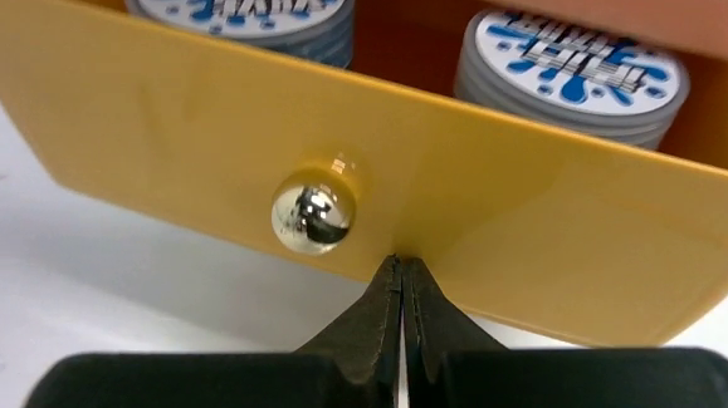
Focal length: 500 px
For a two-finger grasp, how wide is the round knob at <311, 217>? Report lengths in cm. 2.1 cm
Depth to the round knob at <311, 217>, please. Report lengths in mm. 126 mm
